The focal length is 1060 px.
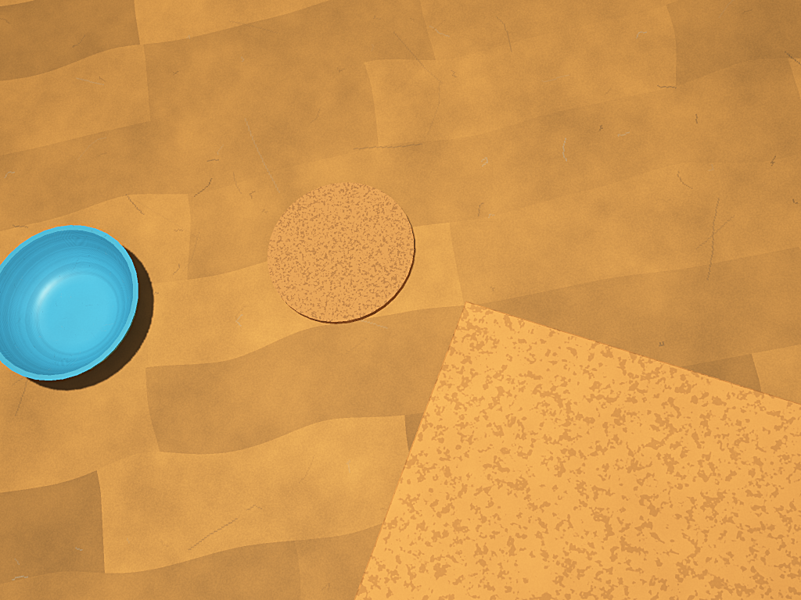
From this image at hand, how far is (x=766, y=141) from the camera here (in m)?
0.59

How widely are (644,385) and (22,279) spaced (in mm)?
359

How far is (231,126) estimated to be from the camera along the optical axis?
2.130 feet

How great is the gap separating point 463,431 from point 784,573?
0.16 metres

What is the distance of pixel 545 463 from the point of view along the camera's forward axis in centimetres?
52.0

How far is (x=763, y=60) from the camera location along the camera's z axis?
606 mm

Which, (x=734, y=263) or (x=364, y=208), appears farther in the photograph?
(x=364, y=208)

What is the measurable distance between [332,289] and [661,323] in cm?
18.1

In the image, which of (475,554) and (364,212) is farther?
(364,212)

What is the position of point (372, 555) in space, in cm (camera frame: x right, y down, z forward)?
(-1.4, 12.5, 51.9)

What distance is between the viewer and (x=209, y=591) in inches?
22.01

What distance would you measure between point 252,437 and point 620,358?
0.20 metres

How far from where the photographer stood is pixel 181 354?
0.60m

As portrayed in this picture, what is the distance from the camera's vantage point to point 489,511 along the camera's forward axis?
1.696ft

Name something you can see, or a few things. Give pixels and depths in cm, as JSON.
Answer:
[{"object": "coaster", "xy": [341, 253], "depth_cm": 60.5}]

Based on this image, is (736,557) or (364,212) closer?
(736,557)

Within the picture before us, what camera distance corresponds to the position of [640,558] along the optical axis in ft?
1.64

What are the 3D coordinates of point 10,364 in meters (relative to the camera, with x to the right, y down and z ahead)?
(-0.217, 0.036, 0.592)
